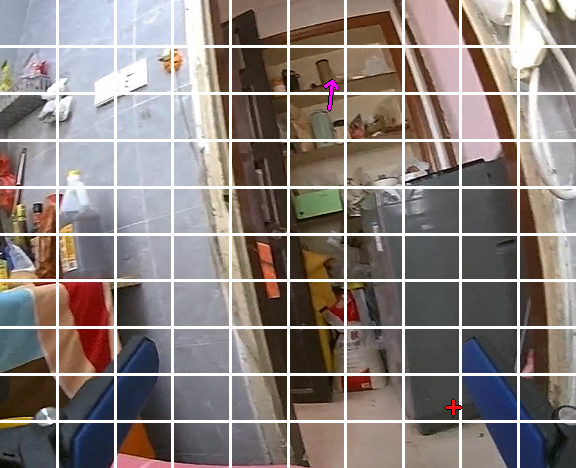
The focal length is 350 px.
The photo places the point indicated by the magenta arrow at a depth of one hundred ninety-six centimetres.
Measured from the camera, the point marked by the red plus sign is ninety-seven centimetres away.
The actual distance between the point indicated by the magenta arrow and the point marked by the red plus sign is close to one hundred eighty-one centimetres.
